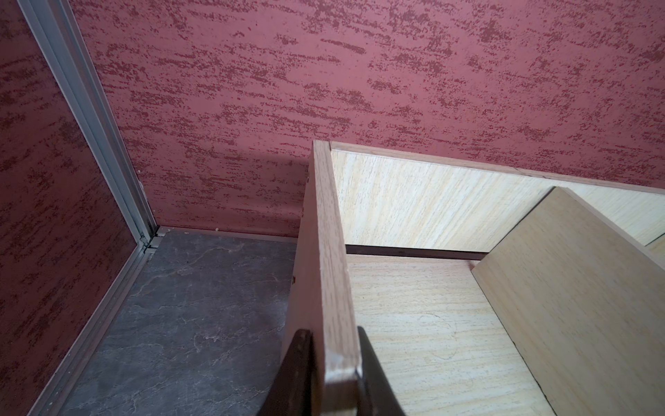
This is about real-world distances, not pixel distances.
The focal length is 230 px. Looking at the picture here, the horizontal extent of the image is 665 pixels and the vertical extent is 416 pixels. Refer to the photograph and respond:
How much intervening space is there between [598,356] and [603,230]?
0.079 m

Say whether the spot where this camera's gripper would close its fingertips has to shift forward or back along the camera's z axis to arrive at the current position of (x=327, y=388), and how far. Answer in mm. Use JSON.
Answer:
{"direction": "back", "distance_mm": 30}

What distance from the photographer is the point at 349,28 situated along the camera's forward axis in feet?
1.042

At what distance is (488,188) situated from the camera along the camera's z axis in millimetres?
180

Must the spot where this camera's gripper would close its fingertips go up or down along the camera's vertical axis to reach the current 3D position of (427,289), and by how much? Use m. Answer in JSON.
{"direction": "down", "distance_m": 0.025}

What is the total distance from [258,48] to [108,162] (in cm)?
31.1

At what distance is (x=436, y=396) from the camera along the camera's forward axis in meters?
0.165

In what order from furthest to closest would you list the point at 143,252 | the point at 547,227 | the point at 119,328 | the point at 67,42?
the point at 143,252 > the point at 119,328 > the point at 67,42 > the point at 547,227

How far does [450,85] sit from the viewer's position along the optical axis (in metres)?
0.373

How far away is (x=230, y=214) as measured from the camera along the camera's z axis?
52.9 centimetres

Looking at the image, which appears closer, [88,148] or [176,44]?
[176,44]

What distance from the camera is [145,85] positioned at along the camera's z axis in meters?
0.351

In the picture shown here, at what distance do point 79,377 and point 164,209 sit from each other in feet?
0.939

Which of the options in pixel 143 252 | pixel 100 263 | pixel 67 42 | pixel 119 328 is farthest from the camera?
pixel 143 252

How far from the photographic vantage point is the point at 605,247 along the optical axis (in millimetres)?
157

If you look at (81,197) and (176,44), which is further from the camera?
(81,197)

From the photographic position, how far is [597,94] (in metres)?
0.397

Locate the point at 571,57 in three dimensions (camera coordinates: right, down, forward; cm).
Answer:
(37.1, -21.4, 35.7)

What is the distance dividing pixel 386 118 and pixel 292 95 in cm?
16.2

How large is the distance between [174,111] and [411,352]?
44.8 cm

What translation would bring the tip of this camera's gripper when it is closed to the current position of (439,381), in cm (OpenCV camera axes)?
(8.1, 7.0, 7.7)

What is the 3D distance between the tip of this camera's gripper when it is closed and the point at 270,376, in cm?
34.1

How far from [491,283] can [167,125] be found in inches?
19.84

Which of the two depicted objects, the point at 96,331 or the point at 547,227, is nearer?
the point at 547,227

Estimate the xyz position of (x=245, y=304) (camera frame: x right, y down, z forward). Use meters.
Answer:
(-0.154, 0.167, 0.427)

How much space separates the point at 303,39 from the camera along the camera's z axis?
32.4cm

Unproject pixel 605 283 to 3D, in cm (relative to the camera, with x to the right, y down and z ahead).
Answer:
(18.4, 4.8, 15.5)
